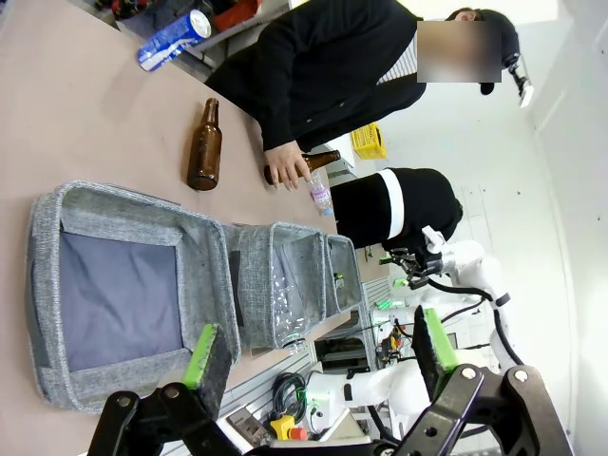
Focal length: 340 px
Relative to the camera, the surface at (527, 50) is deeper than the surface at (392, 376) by 0.92 metres.
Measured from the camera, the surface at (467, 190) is 3.22 metres away.
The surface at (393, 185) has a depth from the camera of 1.52 metres.
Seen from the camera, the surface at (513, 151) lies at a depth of 2.98 metres.
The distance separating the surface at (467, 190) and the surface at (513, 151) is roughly 0.65 metres.
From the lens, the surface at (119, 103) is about 0.44 metres away.
